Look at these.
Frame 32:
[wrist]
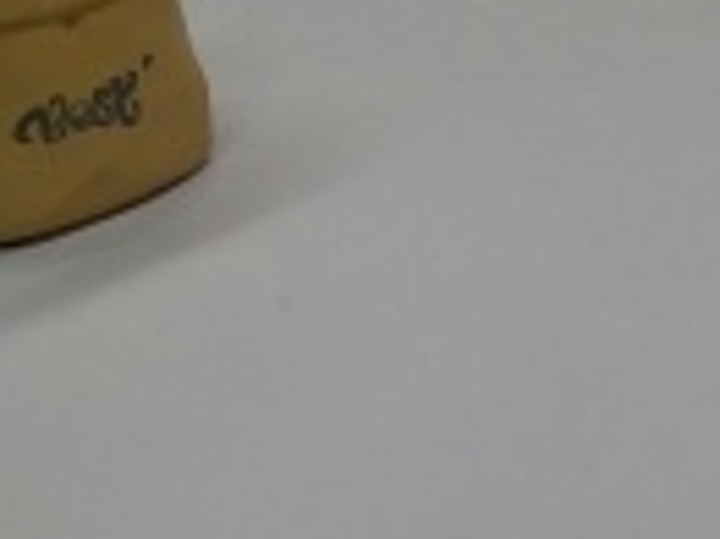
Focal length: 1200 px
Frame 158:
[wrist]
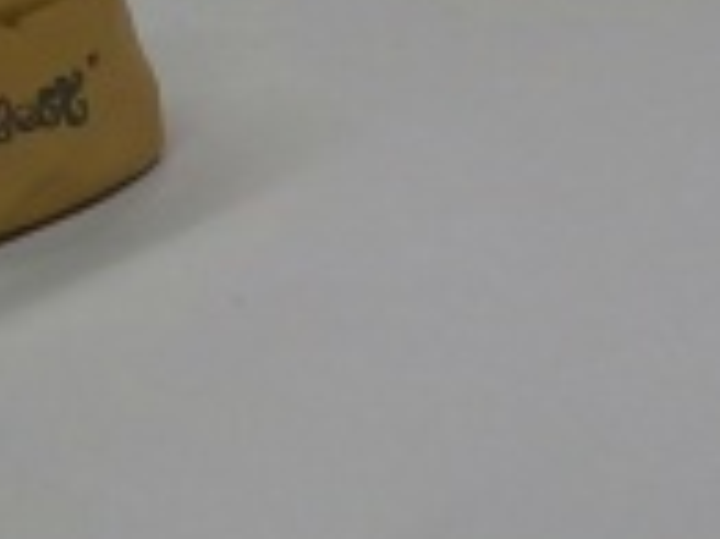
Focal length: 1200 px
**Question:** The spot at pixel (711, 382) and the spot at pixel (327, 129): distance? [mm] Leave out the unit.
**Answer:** 146

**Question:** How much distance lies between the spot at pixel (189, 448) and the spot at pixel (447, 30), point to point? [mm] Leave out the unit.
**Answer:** 189

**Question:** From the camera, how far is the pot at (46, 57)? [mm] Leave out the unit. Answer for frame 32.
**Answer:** 291

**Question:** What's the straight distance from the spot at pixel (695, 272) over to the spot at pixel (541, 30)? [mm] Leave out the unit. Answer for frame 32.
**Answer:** 141

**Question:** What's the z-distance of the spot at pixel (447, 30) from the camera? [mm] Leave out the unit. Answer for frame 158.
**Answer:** 377

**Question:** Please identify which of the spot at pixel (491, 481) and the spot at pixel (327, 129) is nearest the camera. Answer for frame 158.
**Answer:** spot at pixel (491, 481)

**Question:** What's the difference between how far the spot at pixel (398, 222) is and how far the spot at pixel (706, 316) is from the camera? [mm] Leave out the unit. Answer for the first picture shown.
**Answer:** 47

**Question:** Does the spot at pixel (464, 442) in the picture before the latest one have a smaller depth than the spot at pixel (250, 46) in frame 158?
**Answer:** yes

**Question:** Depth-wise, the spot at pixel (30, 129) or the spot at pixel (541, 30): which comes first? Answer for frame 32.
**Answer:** spot at pixel (30, 129)

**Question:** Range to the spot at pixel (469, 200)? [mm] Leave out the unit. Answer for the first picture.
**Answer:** 304

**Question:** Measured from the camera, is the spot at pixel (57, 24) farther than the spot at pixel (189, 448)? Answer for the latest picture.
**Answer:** yes

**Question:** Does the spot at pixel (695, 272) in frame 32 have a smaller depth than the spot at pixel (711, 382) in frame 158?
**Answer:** no

